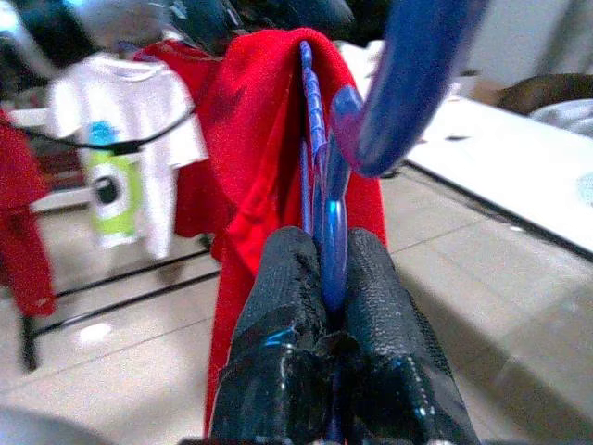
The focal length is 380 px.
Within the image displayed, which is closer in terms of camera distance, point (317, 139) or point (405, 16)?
point (405, 16)

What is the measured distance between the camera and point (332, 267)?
6.8cm

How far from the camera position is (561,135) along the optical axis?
0.988 m

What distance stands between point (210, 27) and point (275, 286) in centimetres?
23.1

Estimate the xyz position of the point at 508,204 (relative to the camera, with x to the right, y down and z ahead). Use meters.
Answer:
(0.372, -0.024, 0.644)

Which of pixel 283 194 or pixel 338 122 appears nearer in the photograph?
pixel 338 122

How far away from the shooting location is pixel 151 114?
1046 millimetres

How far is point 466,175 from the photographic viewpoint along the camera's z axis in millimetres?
736

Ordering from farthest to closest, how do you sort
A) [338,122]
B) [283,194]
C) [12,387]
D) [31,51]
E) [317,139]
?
[12,387] > [31,51] > [283,194] > [317,139] > [338,122]

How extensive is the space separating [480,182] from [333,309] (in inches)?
29.10

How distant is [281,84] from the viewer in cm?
15.8

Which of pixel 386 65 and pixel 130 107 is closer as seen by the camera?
pixel 386 65

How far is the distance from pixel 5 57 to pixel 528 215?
0.708m

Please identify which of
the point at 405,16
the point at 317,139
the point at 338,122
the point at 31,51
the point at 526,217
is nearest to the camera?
the point at 405,16

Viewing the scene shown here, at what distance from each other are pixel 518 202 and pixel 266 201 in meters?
0.637

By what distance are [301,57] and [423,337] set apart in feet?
0.413

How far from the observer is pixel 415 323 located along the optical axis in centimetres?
6.2

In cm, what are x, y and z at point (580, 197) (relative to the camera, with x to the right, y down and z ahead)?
(54.0, -3.9, 69.7)

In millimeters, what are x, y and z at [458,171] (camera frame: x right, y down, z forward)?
(328, -94, 745)

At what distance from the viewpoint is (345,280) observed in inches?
2.71

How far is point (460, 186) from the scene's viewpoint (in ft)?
2.277

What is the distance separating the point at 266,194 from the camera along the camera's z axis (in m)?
0.167
